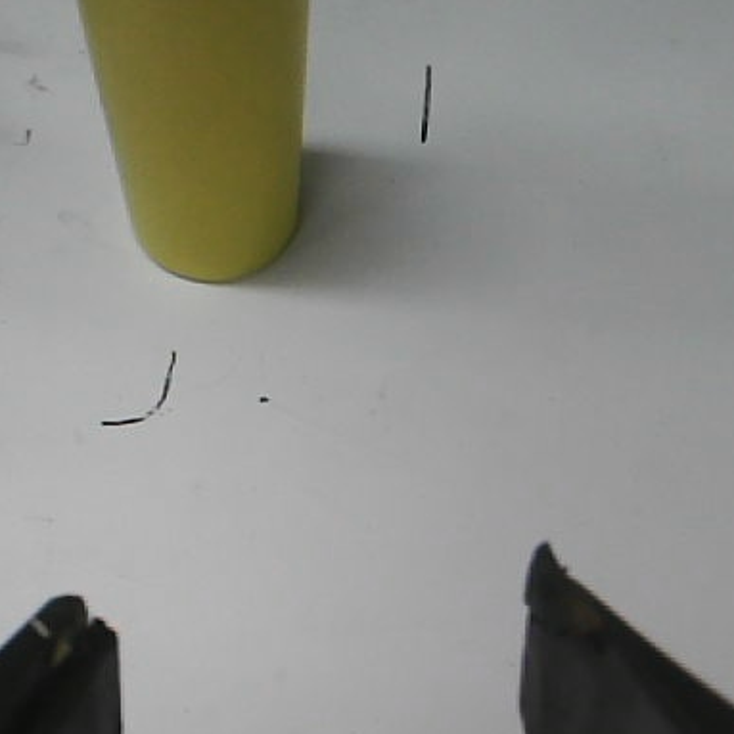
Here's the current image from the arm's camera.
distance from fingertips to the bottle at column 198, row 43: 18 centimetres
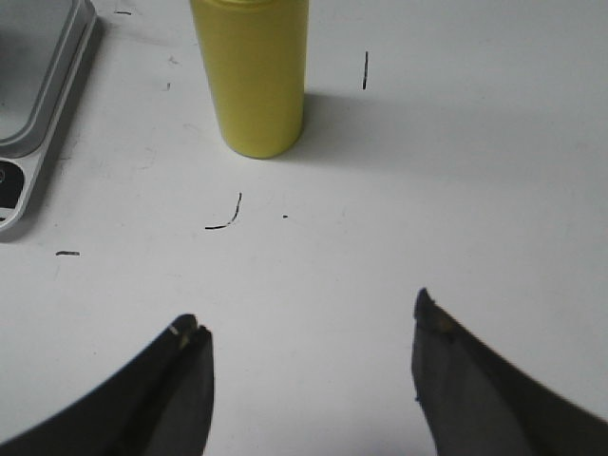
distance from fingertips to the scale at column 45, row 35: 33 centimetres
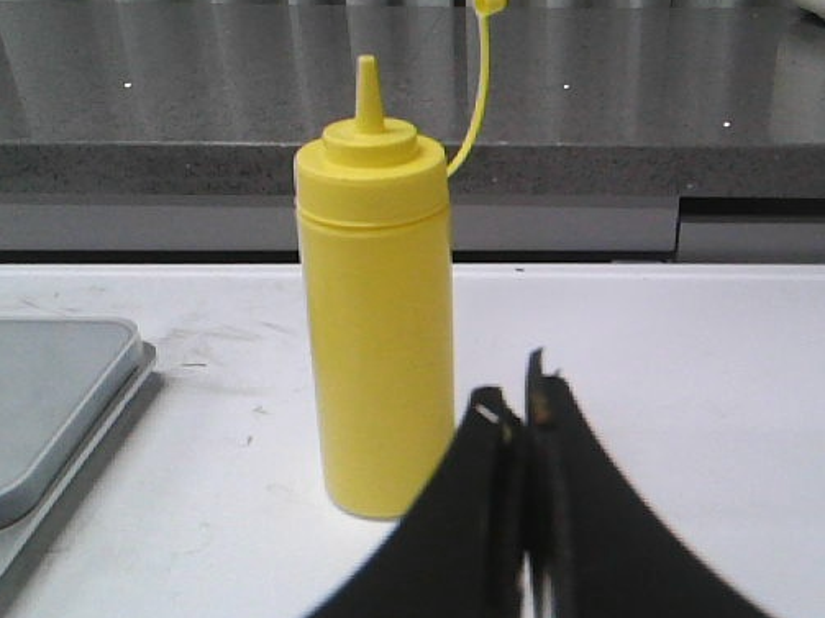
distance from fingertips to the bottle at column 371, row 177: 21 centimetres
